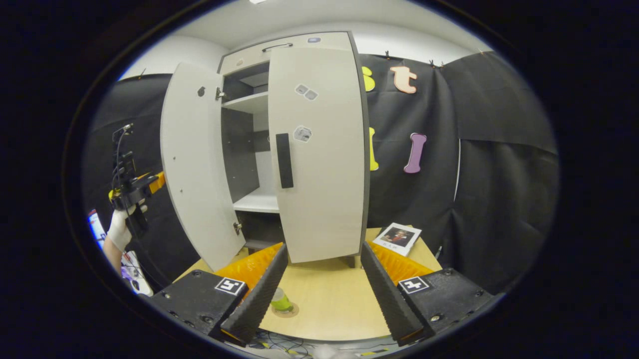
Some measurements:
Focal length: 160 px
Operator: Range to the surface at (265, 228)? (in centimetres)
Robot: About 74.8 centimetres.
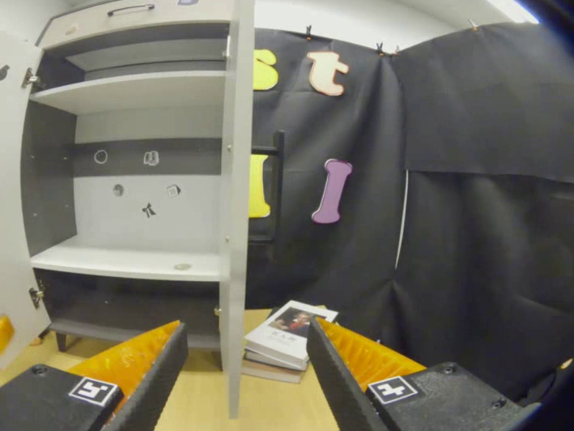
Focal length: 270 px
Operator: Range to the surface at (408, 143)? (in centimetres)
Robot: About 103.5 centimetres.
